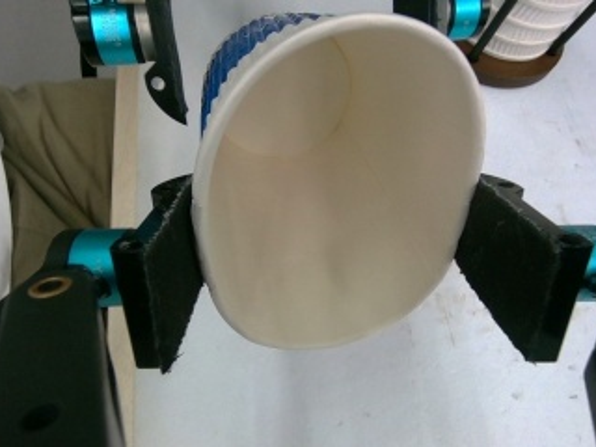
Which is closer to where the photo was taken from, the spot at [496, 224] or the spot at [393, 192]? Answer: It's the spot at [496, 224].
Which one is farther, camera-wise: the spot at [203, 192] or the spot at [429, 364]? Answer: The spot at [429, 364], by depth.
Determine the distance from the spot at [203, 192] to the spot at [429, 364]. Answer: About 17.4 cm, straight-line.
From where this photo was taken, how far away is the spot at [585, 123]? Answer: About 28.8 cm from the camera.
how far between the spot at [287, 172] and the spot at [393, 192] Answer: Just about 4.6 cm.
